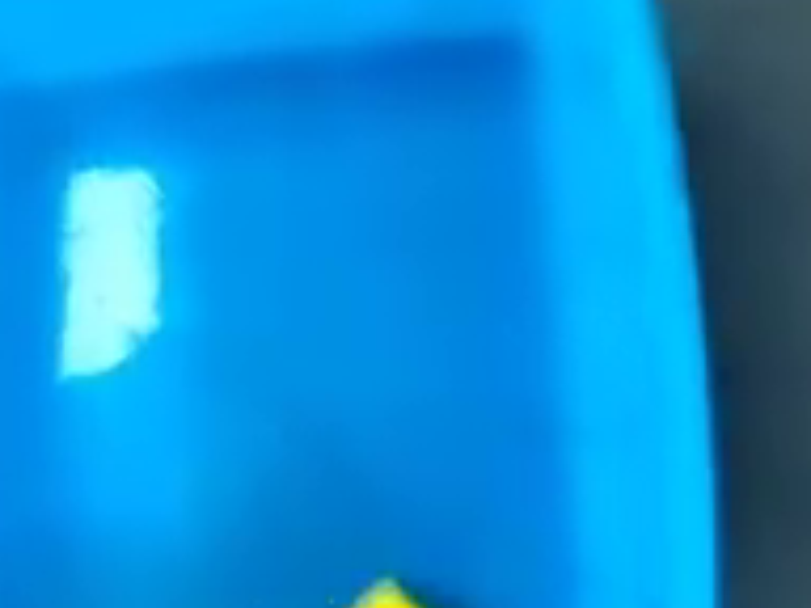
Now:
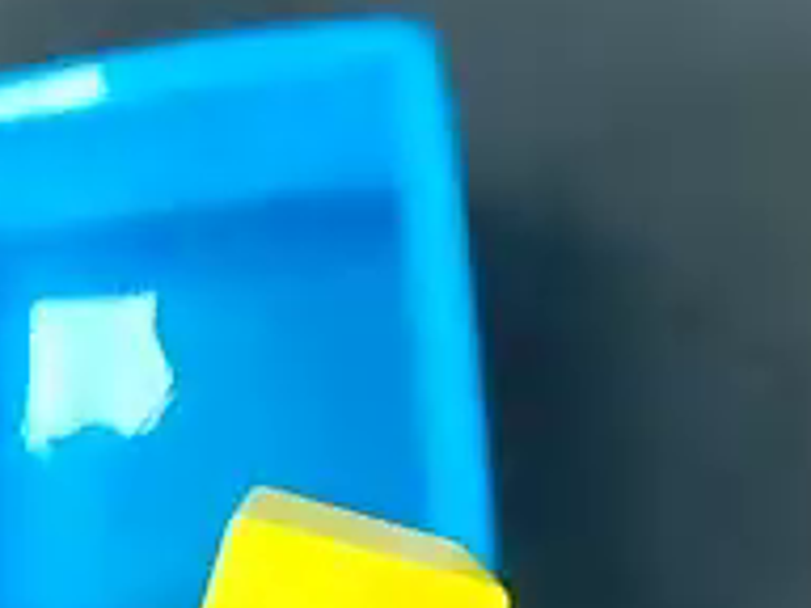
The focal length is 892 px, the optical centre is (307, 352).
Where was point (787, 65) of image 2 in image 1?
out of view
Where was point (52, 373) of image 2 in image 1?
[106, 255]
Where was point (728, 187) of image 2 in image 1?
out of view
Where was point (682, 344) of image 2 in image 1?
[799, 223]
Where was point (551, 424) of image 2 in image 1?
hidden
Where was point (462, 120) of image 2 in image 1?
out of view
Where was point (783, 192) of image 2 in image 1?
out of view
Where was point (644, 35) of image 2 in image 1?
out of view
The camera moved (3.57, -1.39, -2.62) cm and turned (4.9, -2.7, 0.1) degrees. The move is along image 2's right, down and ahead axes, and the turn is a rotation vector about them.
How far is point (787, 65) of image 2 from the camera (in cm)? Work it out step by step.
In image 1: out of view, so can't triangulate
Estimated depth ≈ 23.6 cm
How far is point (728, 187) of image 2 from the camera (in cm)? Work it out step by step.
In image 1: out of view, so can't triangulate
Estimated depth ≈ 23.2 cm
